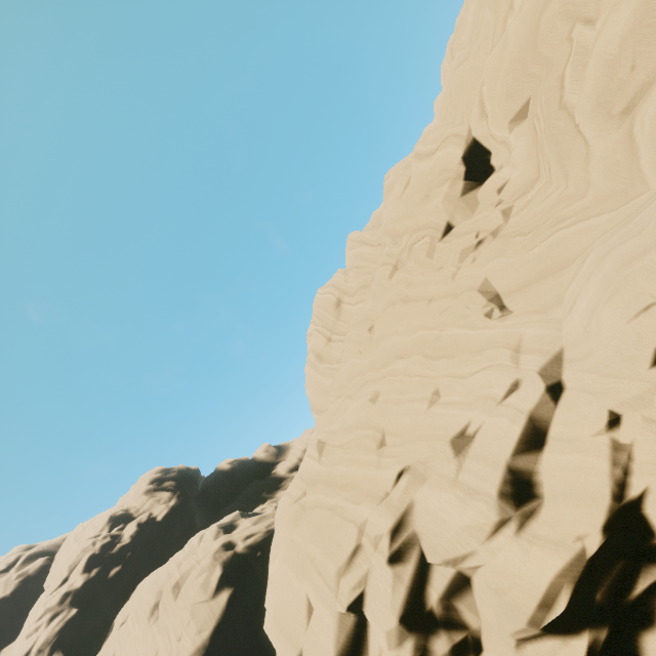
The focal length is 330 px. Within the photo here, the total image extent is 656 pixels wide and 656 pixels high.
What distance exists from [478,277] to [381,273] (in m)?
6.47

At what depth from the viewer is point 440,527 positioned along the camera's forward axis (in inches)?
349

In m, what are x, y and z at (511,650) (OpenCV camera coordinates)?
(4.38, 7.67, 7.80)

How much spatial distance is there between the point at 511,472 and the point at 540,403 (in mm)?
2063

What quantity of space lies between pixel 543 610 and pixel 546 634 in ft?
2.33

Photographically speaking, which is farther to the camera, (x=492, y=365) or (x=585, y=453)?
(x=492, y=365)

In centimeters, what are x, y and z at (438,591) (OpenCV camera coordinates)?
(293, 702, 873)

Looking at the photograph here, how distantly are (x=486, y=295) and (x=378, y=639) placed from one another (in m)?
12.2

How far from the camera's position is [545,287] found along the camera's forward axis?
11.6 m

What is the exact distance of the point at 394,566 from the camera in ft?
30.0

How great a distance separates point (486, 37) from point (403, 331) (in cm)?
1394

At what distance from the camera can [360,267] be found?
25.3 m

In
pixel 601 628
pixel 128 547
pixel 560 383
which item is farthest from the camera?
pixel 128 547

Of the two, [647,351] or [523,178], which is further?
[523,178]

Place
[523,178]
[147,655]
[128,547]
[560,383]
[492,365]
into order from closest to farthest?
1. [560,383]
2. [492,365]
3. [523,178]
4. [147,655]
5. [128,547]

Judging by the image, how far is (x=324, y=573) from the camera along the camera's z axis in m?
10.1

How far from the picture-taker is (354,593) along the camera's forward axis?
9578mm

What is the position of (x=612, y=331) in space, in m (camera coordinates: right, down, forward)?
(7.21, 0.09, 8.31)

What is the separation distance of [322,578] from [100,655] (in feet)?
195

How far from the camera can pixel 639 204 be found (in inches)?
376

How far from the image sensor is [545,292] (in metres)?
11.5

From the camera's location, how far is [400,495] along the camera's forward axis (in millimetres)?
9656

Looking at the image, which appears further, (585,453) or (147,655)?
(147,655)
